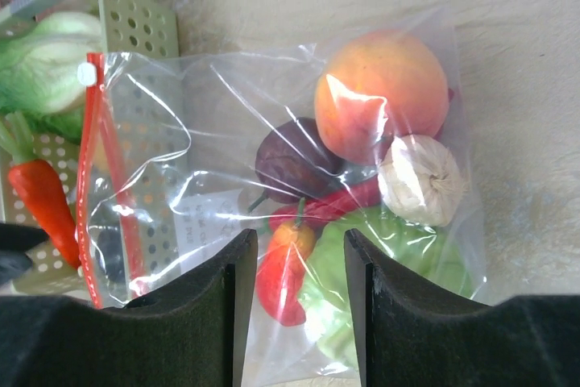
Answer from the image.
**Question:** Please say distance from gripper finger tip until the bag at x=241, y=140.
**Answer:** roughly 183 millimetres

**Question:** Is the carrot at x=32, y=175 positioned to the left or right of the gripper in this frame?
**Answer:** left

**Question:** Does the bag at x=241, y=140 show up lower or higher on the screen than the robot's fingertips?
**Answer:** higher

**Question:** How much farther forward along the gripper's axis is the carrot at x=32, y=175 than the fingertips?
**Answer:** roughly 162 millimetres

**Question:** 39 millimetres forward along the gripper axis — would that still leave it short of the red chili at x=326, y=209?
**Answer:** yes

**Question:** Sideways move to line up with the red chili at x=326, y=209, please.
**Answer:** 17 millimetres right

